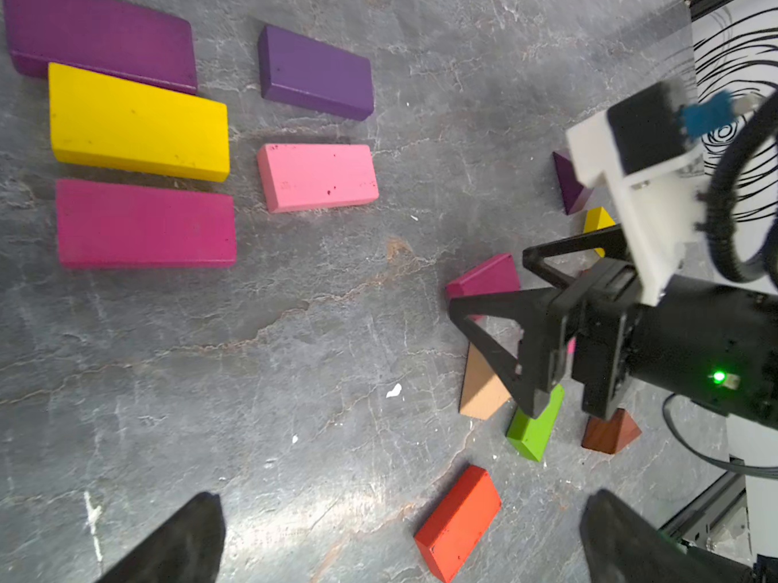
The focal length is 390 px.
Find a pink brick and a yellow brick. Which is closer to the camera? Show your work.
Pink brick: pixel (319, 177), depth ≈ 19.9 cm
Yellow brick: pixel (138, 120), depth ≈ 15.3 cm
Comparison: 15.3 < 19.9
Answer: yellow brick
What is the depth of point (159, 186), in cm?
16.8
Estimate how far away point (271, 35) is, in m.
0.189
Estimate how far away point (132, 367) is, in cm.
15.8
